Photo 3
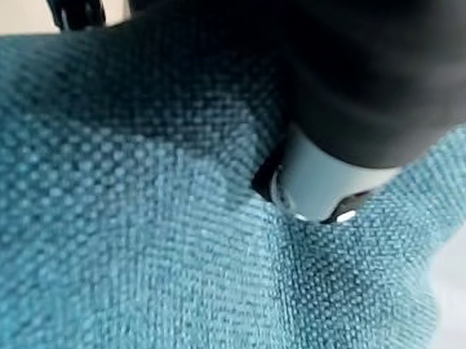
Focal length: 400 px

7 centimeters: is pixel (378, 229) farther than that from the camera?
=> yes
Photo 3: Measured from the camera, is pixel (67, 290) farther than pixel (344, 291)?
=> no
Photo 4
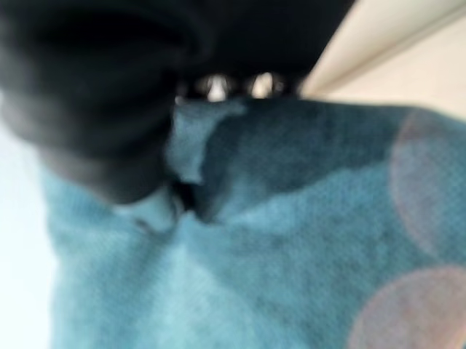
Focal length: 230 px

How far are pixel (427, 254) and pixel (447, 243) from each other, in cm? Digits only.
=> 0.6
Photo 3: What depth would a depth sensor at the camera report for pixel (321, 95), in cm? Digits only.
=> 7.3
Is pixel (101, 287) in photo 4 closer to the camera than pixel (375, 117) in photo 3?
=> no
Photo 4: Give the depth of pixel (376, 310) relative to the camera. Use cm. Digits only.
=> 7.3
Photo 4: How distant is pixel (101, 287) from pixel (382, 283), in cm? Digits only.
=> 10.3
